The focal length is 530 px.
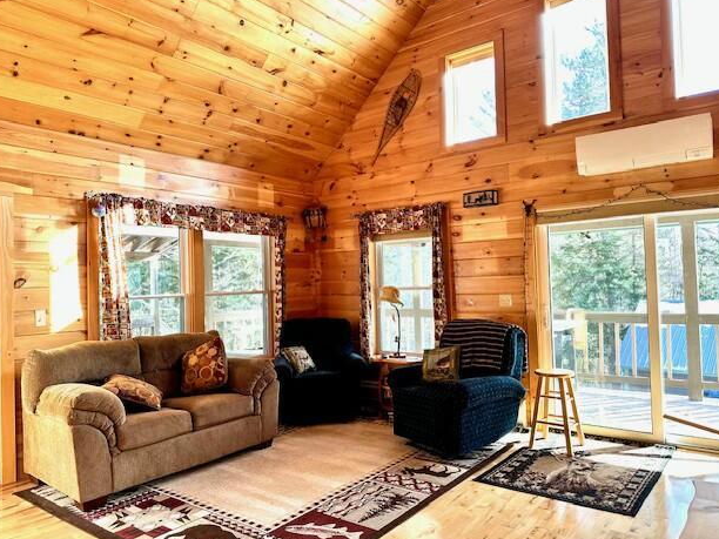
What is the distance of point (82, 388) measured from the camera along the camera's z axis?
10.7ft

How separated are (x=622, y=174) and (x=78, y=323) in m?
4.43

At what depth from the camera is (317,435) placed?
15.1ft

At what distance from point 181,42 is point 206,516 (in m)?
3.33

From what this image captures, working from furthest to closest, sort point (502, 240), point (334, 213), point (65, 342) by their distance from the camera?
1. point (334, 213)
2. point (502, 240)
3. point (65, 342)

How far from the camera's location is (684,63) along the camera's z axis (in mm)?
3980

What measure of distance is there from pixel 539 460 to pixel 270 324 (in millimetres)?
3048

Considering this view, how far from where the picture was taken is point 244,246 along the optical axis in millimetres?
5533

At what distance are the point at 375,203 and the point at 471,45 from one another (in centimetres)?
182

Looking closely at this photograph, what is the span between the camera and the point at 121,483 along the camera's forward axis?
3280 millimetres

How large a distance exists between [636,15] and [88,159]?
14.6 feet

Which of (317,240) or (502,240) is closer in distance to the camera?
(502,240)

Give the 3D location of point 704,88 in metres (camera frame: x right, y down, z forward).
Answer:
(2.56, -1.34, 3.91)

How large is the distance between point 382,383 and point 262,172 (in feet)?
8.36

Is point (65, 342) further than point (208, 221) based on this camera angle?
No

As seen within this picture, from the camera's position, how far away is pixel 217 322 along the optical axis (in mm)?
5223

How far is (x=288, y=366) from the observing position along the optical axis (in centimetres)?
495

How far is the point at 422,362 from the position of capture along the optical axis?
453 centimetres

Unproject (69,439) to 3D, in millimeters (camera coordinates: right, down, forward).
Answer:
(-1705, 1003, 3115)

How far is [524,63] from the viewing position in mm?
4665

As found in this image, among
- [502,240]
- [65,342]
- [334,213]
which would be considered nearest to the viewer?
[65,342]

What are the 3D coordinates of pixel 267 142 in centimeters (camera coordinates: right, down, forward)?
(-94, -130, 539)
